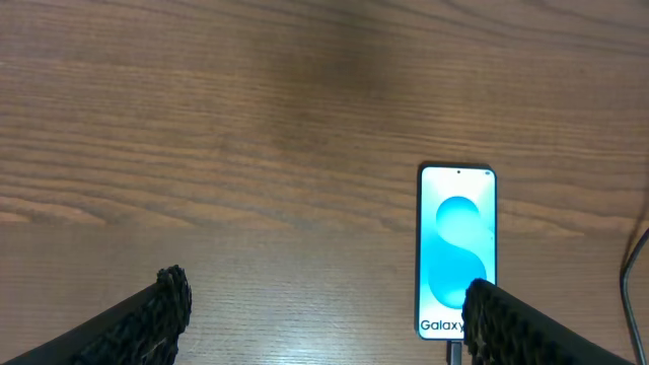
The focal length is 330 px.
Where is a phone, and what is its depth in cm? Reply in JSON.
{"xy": [456, 187], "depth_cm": 30.5}
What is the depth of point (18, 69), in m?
0.283
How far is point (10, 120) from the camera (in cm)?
27.9
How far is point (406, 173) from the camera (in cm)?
31.1
